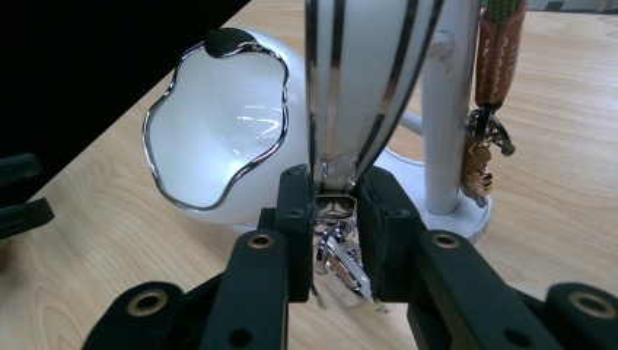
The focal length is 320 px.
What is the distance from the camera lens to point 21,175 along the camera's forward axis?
337 millimetres

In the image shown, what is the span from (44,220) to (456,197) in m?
0.337

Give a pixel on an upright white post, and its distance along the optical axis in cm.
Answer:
[446,110], 13.2 cm

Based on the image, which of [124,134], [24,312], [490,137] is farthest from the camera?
[124,134]

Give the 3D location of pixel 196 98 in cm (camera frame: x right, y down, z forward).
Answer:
(-9.0, -6.1, 25.2)

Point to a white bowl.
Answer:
(219, 139)

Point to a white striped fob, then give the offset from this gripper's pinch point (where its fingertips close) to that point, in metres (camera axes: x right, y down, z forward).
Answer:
[357,80], offset (0.001, -0.025, -0.050)

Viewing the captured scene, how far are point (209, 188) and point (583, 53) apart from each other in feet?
1.036

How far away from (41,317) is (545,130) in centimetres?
43.0

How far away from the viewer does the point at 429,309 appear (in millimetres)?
70

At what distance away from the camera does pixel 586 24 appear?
26.5 centimetres

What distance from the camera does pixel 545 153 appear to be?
21.3 cm

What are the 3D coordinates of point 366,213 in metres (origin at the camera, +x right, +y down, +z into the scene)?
(0.016, 0.011, 0.089)

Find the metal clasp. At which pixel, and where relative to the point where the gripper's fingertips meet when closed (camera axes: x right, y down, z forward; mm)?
(337,206), offset (0, 3, -13)

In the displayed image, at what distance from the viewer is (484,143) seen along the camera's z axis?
0.151 meters

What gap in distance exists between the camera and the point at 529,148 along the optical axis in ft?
0.720

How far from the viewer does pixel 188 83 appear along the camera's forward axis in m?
0.243

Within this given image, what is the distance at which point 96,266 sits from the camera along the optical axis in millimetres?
285

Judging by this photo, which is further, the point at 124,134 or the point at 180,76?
the point at 124,134

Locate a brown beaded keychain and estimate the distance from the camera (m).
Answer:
(496, 51), 0.104 m

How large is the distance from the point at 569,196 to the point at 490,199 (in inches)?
1.93

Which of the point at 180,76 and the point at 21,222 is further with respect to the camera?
the point at 21,222
